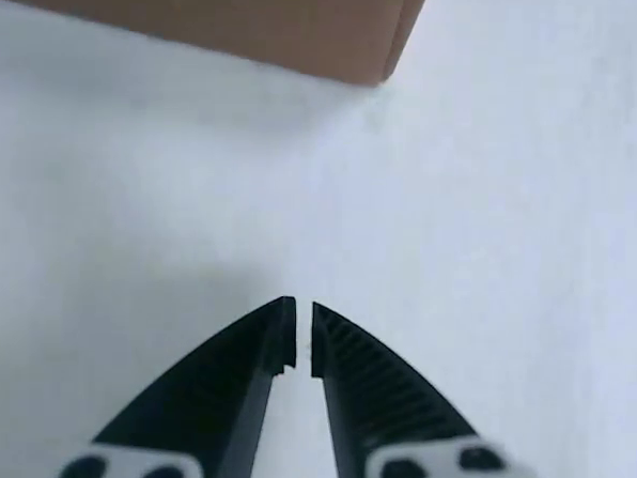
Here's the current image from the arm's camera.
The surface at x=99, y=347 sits 15.7 centimetres from the camera.
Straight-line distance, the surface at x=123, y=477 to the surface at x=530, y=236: 14.6 centimetres.
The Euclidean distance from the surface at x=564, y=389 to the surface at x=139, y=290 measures 14.3 centimetres.
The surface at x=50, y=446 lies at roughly 14.8 centimetres from the camera.
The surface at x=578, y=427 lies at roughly 15.1 centimetres from the camera.
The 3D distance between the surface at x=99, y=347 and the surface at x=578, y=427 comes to 15.5 centimetres.
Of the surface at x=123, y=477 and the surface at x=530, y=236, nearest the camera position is the surface at x=123, y=477.
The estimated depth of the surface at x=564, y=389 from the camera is 15.4 centimetres.
